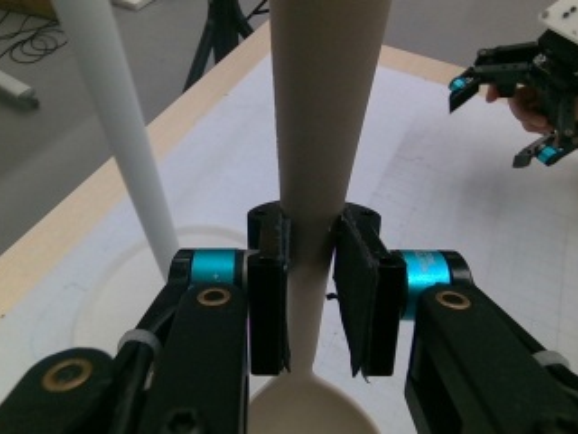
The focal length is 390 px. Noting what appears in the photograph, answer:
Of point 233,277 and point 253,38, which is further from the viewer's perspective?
point 253,38

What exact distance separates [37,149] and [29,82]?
457 mm

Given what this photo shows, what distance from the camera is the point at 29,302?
0.37 m

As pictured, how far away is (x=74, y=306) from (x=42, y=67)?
70.55 inches

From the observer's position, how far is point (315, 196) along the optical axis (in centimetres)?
9.0

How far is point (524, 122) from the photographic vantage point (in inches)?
17.99

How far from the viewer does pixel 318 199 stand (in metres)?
0.09

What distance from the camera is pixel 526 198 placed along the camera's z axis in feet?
1.63

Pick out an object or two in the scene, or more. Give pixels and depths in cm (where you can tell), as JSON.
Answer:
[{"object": "spoon handle", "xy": [324, 136]}, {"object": "stand", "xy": [120, 127], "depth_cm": 17.1}]

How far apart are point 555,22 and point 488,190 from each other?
20.0 centimetres

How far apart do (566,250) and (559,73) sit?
0.19m

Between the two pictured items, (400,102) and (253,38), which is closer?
(400,102)

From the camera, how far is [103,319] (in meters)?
0.35

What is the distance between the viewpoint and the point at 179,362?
0.174 feet

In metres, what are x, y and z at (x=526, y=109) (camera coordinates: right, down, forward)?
(0.264, -0.120, 0.445)

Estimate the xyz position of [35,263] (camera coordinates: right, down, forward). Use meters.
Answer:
(-0.266, 0.048, 0.398)

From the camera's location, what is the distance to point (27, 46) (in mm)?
1818

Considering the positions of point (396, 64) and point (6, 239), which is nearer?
point (396, 64)
